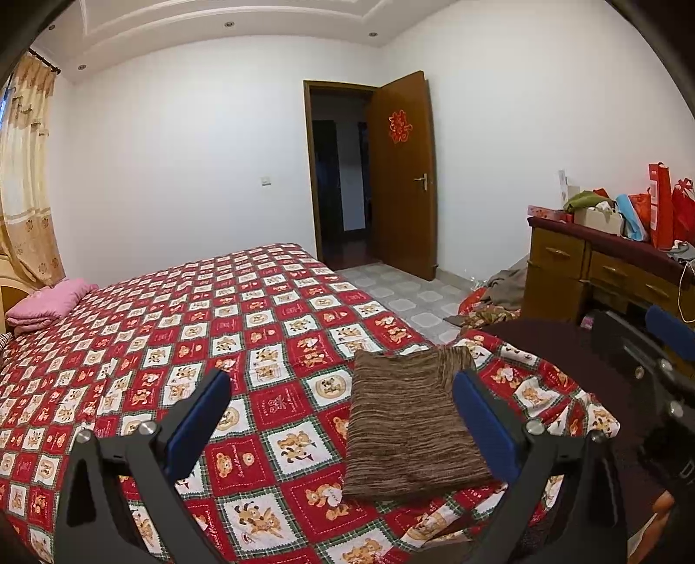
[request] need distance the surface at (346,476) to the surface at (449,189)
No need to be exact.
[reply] 7 ft
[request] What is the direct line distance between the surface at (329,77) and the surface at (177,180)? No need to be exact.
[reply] 6 ft
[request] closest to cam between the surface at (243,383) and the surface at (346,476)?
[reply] The surface at (346,476)
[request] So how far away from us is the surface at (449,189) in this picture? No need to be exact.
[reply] 7 ft
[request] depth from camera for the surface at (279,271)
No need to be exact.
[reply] 3 ft
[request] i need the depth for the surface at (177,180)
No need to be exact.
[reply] 6 ft
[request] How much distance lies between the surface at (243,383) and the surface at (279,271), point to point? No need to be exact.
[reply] 2 ft
